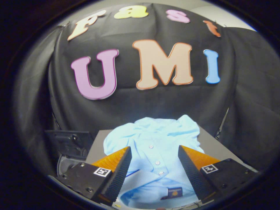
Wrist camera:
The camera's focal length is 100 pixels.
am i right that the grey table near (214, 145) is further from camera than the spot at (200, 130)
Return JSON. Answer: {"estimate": false}
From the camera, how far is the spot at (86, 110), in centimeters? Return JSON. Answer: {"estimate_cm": 53.0}
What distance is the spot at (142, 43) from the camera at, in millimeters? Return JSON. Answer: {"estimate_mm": 371}
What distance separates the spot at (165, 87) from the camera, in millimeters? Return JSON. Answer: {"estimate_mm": 488}
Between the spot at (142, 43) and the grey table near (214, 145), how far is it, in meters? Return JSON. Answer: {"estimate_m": 0.538}
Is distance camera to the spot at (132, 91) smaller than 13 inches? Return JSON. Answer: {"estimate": false}
